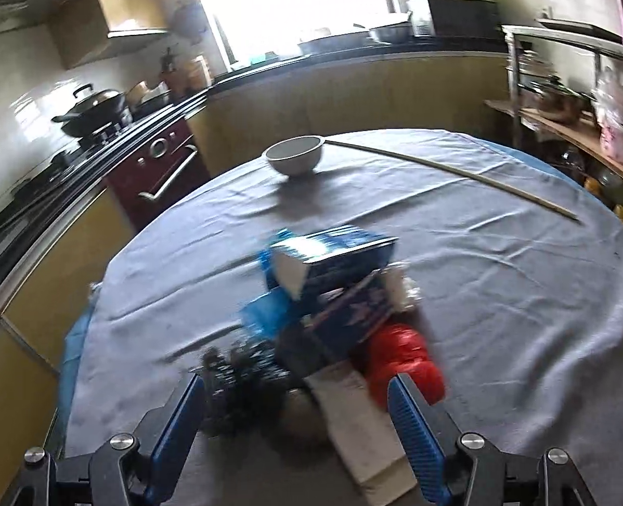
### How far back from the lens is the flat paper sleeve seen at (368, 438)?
Approximately 19.0 cm.

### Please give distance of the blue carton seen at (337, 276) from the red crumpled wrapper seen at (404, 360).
Somewhere around 8.0 cm.

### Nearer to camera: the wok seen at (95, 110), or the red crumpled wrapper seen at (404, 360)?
The red crumpled wrapper is closer to the camera.

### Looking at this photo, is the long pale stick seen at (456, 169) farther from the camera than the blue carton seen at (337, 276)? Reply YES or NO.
YES

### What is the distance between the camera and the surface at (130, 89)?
It's roughly 155.3 cm from the lens.

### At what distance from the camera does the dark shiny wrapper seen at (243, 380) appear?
That's 21.6 cm.

